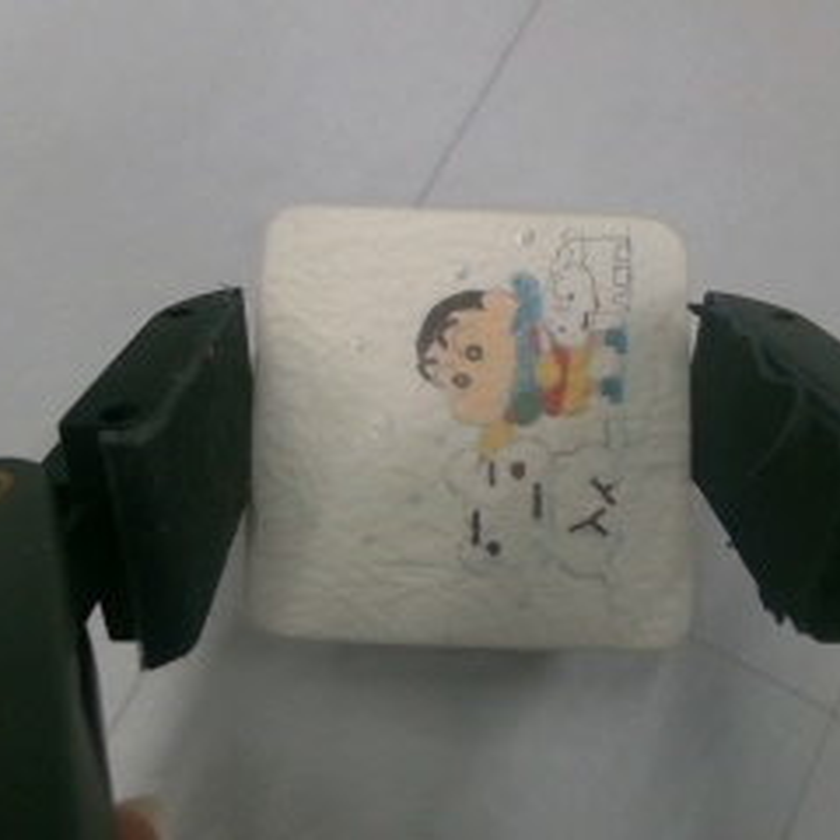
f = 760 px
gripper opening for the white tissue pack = 5.4 cm
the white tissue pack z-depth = 9.2 cm
